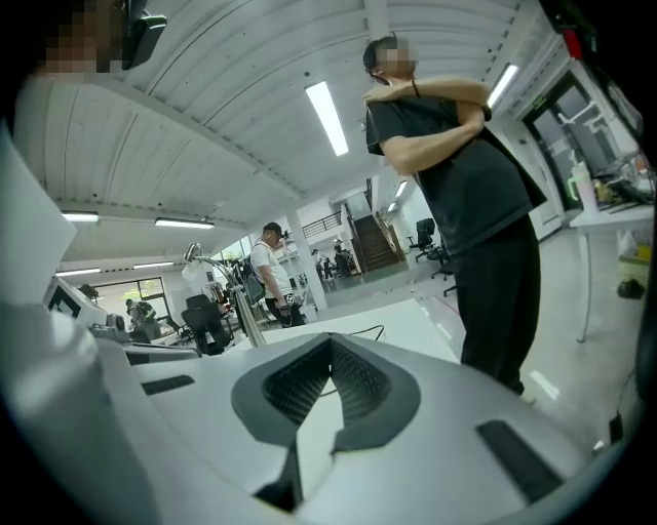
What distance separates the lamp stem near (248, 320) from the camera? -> 1.2 feet
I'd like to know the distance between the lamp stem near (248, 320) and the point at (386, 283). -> 11.3 feet
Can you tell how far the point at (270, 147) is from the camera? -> 6.0 feet
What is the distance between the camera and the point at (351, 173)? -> 10.4 feet
